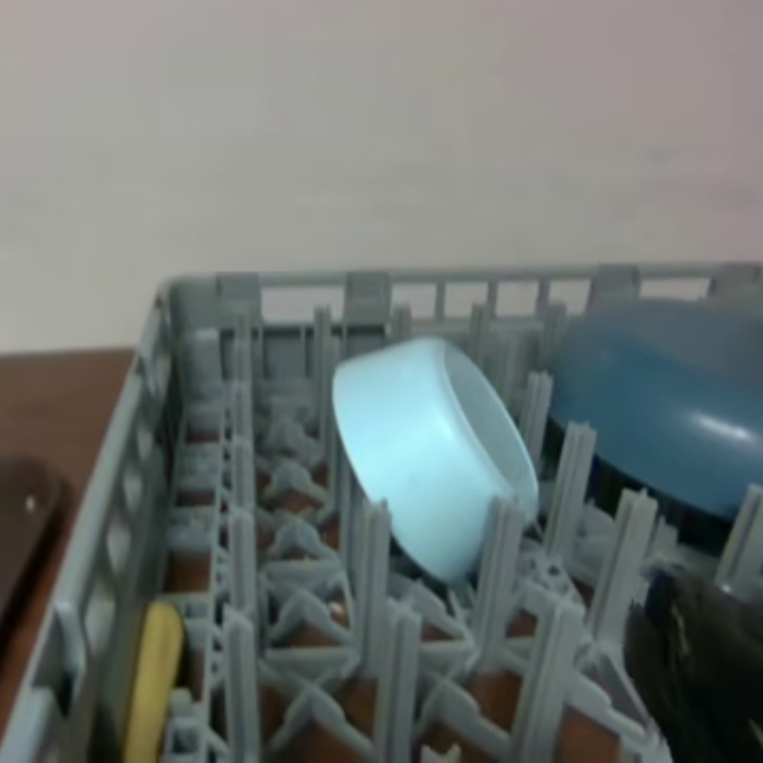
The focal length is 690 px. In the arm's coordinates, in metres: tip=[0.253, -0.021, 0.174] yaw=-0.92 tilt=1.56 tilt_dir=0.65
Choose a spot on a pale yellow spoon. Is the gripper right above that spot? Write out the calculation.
Pale yellow spoon: pixel (151, 677)
Where the gripper would land: below the image
Error right in the image ≈ -0.061 m
Error up in the image ≈ 0.124 m
Image right, in the arm's axes = (cos(yaw), sin(yaw)) = (cos(-0.92), sin(-0.92)) = (0.606, -0.796)
Image up, in the arm's axes = (-sin(yaw), cos(yaw)) = (0.796, 0.606)
Move = error right × image right + error up × image up = -0.061 × (0.606, -0.796) + 0.124 × (0.796, 0.606) = (0.062, 0.124) m
Target = tip + move = (0.253, -0.021) + (0.062, 0.124) = (0.315, 0.103) m
Distance to move = √(0.062² + 0.124²) = 0.139 m
Lined up (within 0.02 m)? 0.139 ≥ 0.02, so no
